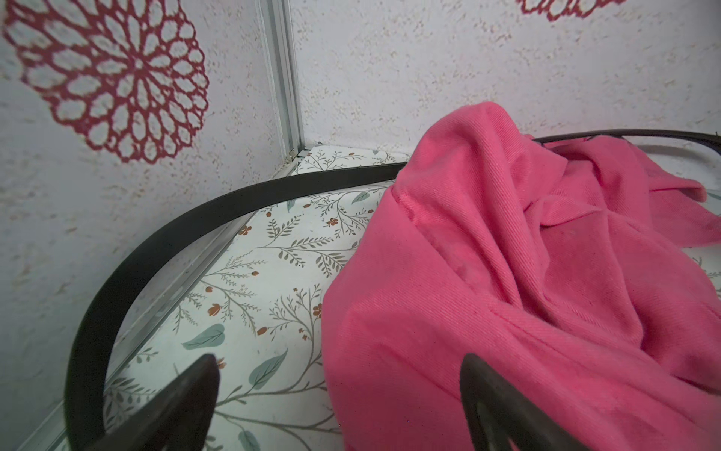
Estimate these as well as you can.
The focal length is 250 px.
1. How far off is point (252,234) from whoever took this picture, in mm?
299 mm
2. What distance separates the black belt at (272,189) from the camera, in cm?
33.8 cm
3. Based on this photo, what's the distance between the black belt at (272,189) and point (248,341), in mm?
188 mm
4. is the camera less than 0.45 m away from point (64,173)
Yep
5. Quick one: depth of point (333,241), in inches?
11.1 in
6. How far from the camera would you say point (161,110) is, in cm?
26.4 cm
